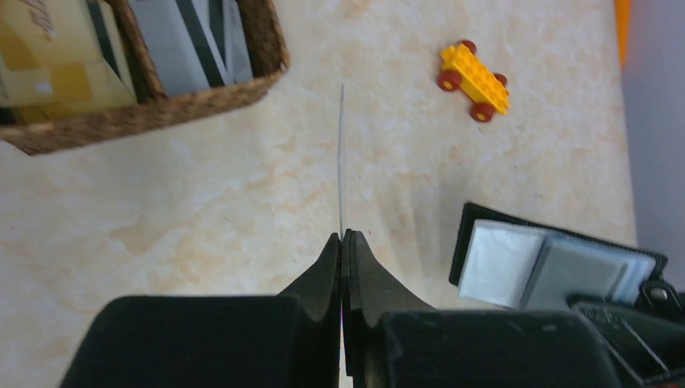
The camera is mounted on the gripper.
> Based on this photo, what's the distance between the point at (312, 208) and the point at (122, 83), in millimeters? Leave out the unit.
189
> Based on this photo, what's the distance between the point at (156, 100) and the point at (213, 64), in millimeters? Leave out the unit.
93
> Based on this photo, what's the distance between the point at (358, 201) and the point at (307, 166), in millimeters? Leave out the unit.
67
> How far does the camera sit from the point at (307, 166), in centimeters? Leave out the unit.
35
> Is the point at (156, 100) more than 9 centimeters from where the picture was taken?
yes
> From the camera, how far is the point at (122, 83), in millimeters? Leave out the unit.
263
